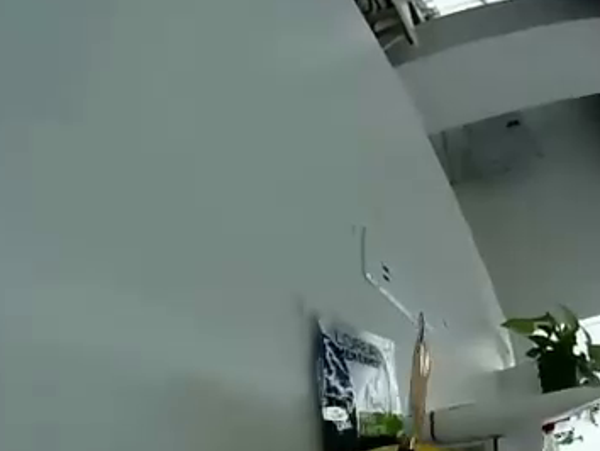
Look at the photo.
the plant at <560, 353> camera distance (inches) = 29.9
range the pale bottle at <511, 412> to the plant at <560, 353> (inches) = 32.7
depth reading for the green sachet at <355, 384> (inches) = 9.1
pixel <539, 178> depth estimate (inches) = 98.3
nearer item, the pale bottle at <511, 412> vs pixel <365, 216> = pale bottle at <511, 412>
sensor-to-pixel <504, 273> distance (inches) = 90.4
Euclidean distance the green sachet at <355, 384> to pixel <539, 178> (inches) = 119.1
Distance (pixel <504, 273>, pixel <426, 156>) (inches) = 79.0
